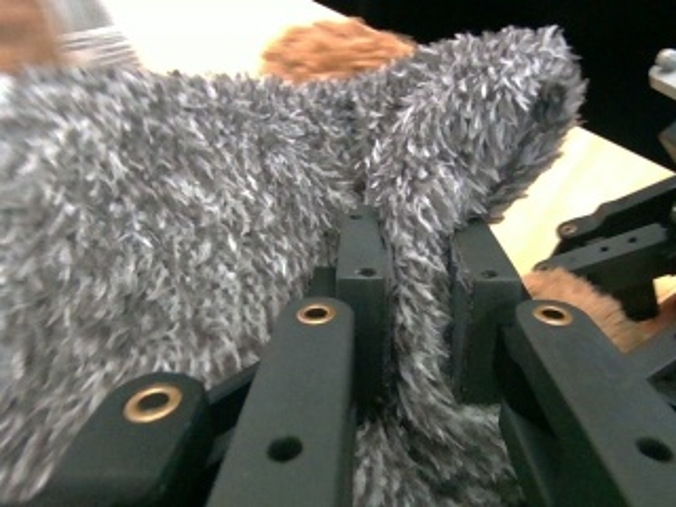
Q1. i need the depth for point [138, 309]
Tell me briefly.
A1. That's 10.3 centimeters.

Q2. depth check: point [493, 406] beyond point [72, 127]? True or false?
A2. False

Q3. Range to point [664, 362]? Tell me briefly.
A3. Estimated at 13.2 centimeters.

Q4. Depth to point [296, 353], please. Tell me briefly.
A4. Close to 6.8 centimeters.

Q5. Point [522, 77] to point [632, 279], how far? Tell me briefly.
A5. Roughly 10.9 centimeters.

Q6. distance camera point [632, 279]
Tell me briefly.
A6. Roughly 16.4 centimeters.

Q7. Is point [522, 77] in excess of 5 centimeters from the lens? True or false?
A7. True

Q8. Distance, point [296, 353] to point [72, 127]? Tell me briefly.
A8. Around 8.8 centimeters.

